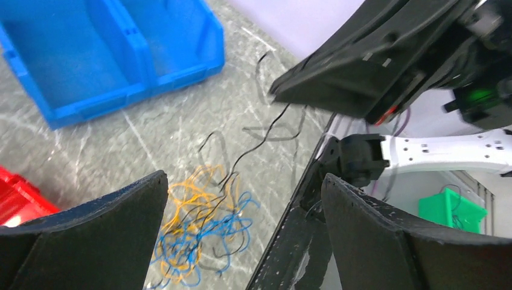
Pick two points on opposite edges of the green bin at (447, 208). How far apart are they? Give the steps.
Real size: about 15.6 cm
Opposite edges: (421, 198), (482, 219)
Apparent size = sqrt((482 - 421)^2 + (219 - 198)^2) = 65 px
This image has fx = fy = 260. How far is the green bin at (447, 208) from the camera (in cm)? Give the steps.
Depth = focal length * real size / apparent size = 260 * 15.6 / 65 = 62.4 cm
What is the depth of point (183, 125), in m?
0.485
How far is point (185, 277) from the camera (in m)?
0.393
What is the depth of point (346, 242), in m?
0.108
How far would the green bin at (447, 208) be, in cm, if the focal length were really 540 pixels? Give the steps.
Depth = focal length * real size / apparent size = 540 * 15.6 / 65 = 129.6 cm
